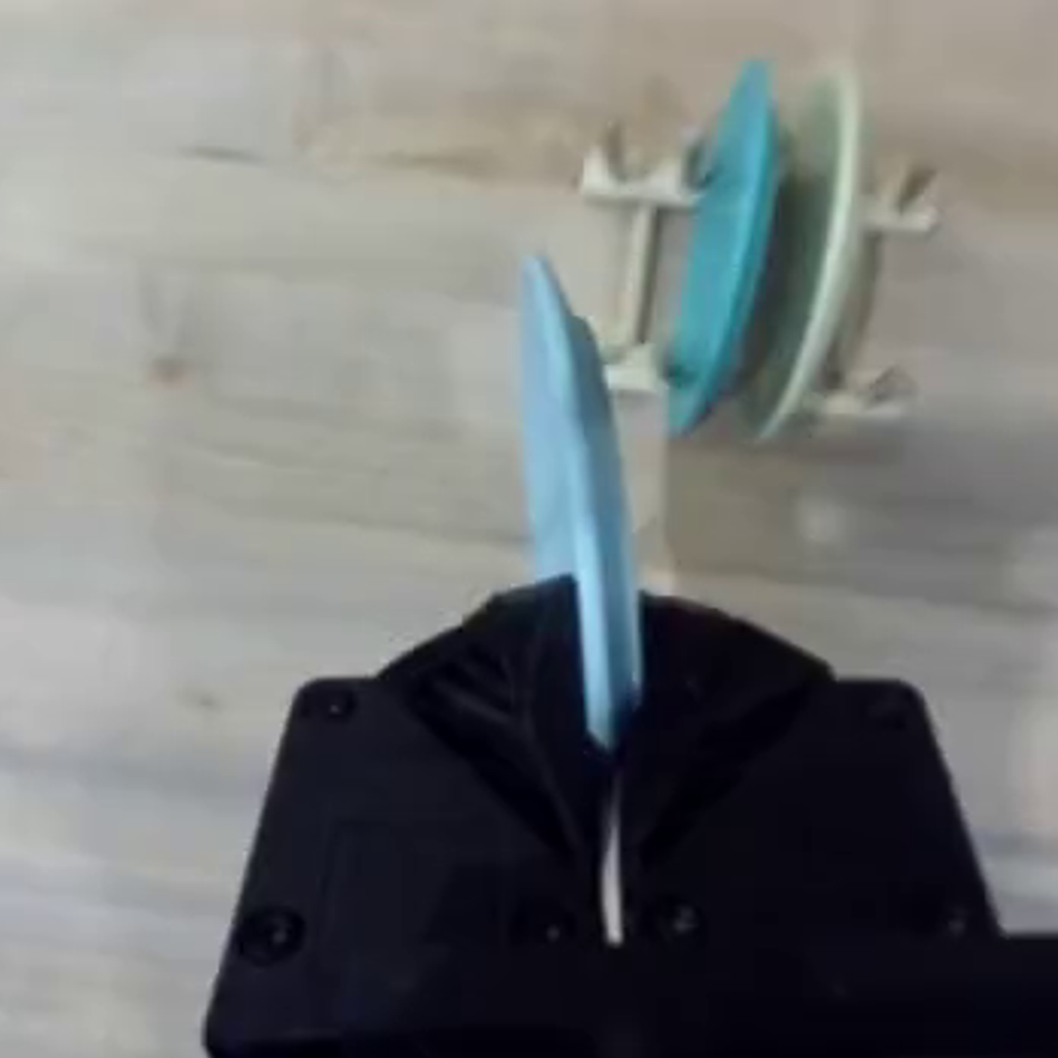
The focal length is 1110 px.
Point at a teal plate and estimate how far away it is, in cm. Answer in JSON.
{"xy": [737, 168], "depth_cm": 32.8}
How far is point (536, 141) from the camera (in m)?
0.419
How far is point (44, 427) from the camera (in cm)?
43.9
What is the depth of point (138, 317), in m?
0.435
